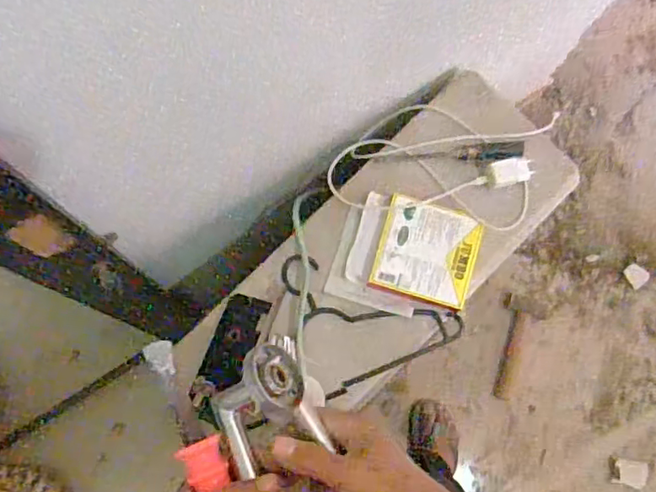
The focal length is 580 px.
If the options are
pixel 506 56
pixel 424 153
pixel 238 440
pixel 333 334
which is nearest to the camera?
pixel 238 440

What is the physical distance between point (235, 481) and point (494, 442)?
0.94 metres

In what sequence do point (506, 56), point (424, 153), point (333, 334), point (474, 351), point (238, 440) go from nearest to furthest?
point (238, 440)
point (333, 334)
point (424, 153)
point (506, 56)
point (474, 351)

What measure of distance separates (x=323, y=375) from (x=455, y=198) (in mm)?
311

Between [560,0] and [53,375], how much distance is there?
47.03 inches

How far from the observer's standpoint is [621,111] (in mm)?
1454

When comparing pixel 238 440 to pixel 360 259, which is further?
pixel 360 259

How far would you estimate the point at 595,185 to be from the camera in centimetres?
142.6

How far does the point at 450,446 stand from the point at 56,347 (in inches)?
33.14

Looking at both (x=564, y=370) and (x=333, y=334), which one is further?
(x=564, y=370)

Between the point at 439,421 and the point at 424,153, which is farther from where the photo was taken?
the point at 439,421

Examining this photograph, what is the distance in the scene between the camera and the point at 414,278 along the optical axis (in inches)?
31.23

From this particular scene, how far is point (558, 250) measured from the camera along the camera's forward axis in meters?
1.34

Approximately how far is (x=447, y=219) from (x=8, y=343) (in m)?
0.90

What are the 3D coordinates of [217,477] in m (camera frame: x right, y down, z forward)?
(-0.080, 0.168, 0.409)

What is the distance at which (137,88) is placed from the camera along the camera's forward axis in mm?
805

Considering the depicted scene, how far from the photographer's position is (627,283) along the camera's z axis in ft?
4.34

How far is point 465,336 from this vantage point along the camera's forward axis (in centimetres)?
126.5

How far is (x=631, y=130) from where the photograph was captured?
4.723ft

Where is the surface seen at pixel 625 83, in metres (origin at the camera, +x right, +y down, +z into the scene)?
(0.734, -0.394, 1.478)

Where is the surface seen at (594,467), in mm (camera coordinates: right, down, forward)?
(584, 484, 1213)

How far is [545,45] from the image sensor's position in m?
1.12

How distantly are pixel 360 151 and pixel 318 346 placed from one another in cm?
29.1
